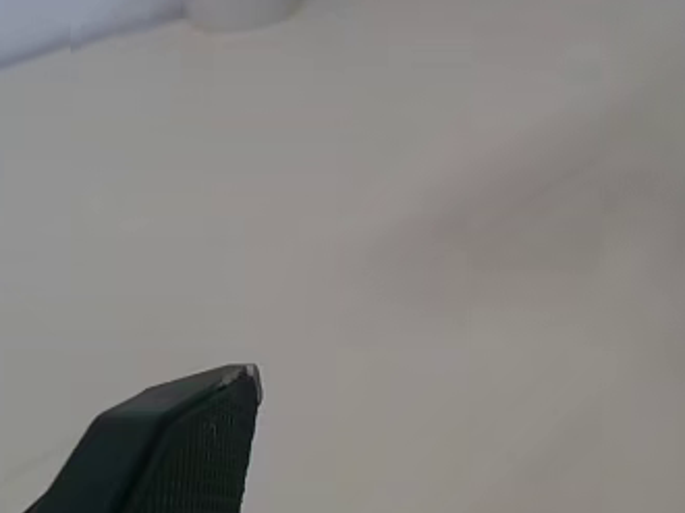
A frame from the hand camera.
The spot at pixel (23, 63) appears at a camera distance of sixty-three centimetres.
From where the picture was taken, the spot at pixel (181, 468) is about eight centimetres away.
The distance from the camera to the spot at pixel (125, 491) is seven centimetres.
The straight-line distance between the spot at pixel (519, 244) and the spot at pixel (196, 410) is twenty-six centimetres.
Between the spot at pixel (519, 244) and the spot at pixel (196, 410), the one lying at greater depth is the spot at pixel (519, 244).
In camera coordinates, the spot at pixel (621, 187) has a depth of thirty-five centimetres.
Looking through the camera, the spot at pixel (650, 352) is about twenty-six centimetres away.
